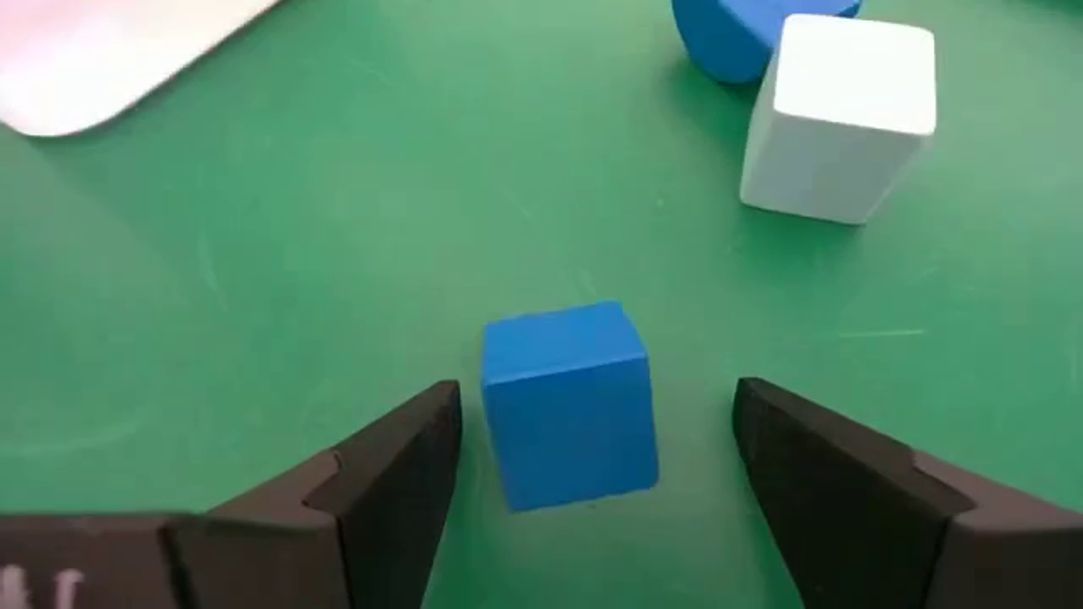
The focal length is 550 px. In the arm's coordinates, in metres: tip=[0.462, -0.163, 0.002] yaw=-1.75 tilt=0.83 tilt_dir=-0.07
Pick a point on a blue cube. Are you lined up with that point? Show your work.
Blue cube: pixel (569, 403)
Spot straight below the gripper: (595, 401)
Gap right in the image ≈ -0.004 m
Gap up in the image ≈ -0.006 m
Image right, in the arm's axes = (cos(yaw), sin(yaw)) = (cos(-1.75), sin(-1.75)) = (-0.178, -0.984)
Image up, in the arm's axes = (-sin(yaw), cos(yaw)) = (0.984, -0.178)
Move = gap right × image right + gap up × image up = -0.004 × (-0.178, -0.984) + (-0.006) × (0.984, -0.178) = (-0.005, 0.005) m
New position = tip + move = (0.462, -0.163) + (-0.005, 0.005) = (0.457, -0.158) m
Distance to move = √((-0.005)² + 0.005²) = 0.007 m
Lined up (within 0.02 m)? 0.007 < 0.02, so yes
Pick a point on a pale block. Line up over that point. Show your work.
Pale block: pixel (841, 117)
Spot straight below the gripper: (595, 401)
Gap right in the image ≈ 0.049 m
Gap up in the image ≈ 0.045 m
Image right, in the arm's axes = (cos(yaw), sin(yaw)) = (cos(-1.75), sin(-1.75)) = (-0.178, -0.984)
Image up, in the arm's axes = (-sin(yaw), cos(yaw)) = (0.984, -0.178)
Move = gap right × image right + gap up × image up = 0.049 × (-0.178, -0.984) + 0.045 × (0.984, -0.178) = (0.036, -0.056) m
New position = tip + move = (0.462, -0.163) + (0.036, -0.056) = (0.498, -0.219) m
Distance to move = √(0.036² + (-0.056)²) = 0.067 m
Lined up to begin with (within 0.02 m)? 0.067 ≥ 0.02, so no
